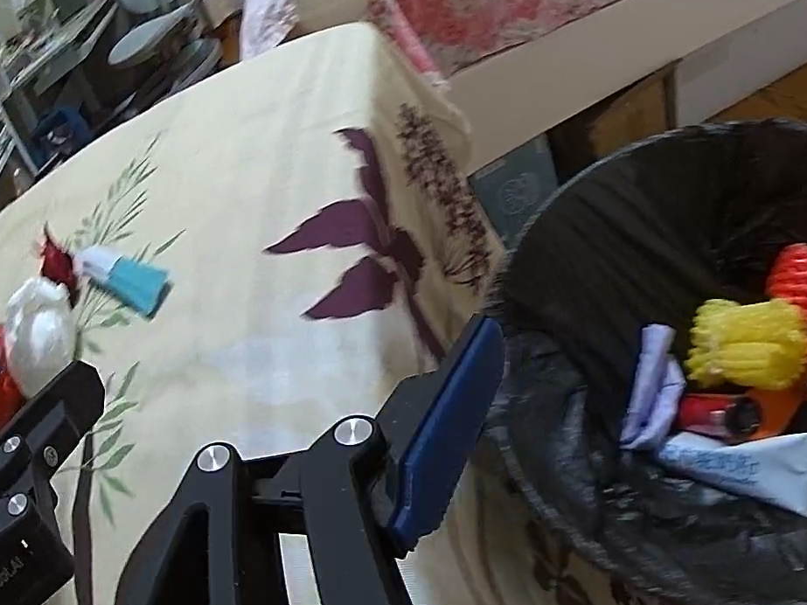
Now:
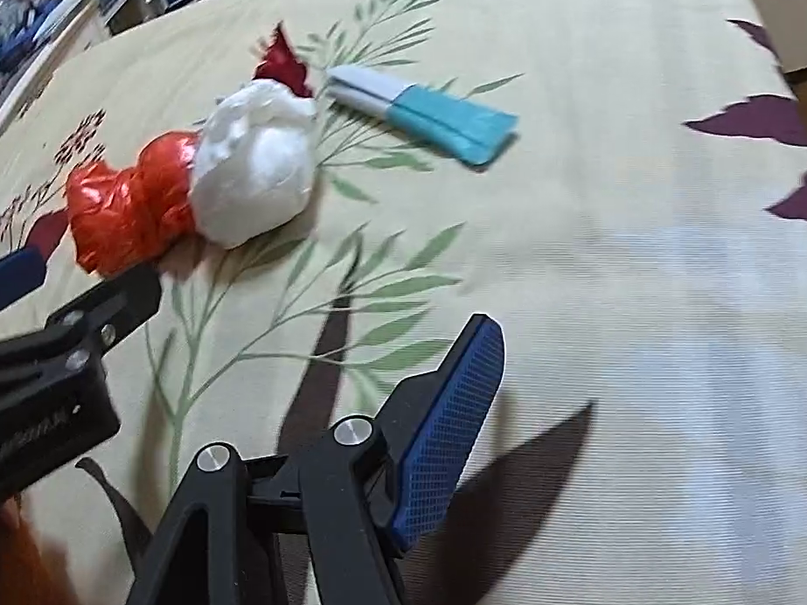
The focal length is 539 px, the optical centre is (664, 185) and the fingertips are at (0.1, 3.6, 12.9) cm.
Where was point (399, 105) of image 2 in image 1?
[112, 276]
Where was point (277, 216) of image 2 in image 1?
[52, 375]
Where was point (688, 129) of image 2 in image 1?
[267, 254]
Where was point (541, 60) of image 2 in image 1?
[198, 213]
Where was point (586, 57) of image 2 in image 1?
[224, 201]
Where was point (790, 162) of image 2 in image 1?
[336, 264]
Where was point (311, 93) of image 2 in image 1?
[74, 276]
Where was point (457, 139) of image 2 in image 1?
[138, 297]
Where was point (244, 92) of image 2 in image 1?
[20, 290]
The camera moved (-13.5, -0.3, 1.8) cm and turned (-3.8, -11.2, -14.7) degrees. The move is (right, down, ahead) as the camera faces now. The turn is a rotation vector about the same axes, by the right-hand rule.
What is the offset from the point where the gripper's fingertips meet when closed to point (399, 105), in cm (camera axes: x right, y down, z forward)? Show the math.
Same point in image 1: (112, 276)
Lens distortion: too large to triangulate
Depth by eye ~ 18.0 cm
Right of the camera ~ -9.8 cm
Down from the camera ~ -3.0 cm
Offset = (right, down, depth) - fingertips = (-9.8, -3.0, 18.0) - (0.1, 3.6, 12.9) = (-9.9, -6.6, 5.1) cm
Between the fingers? no
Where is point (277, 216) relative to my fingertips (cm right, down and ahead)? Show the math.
Same point in image 1: (52, 375)
Lens distortion: too large to triangulate
Depth by eye ~ 14.1 cm
Right of the camera ~ -12.5 cm
Down from the camera ~ 1.0 cm
Offset = (right, down, depth) - fingertips = (-12.5, 1.0, 14.1) - (0.1, 3.6, 12.9) = (-12.6, -2.6, 1.2) cm
Between the fingers? no
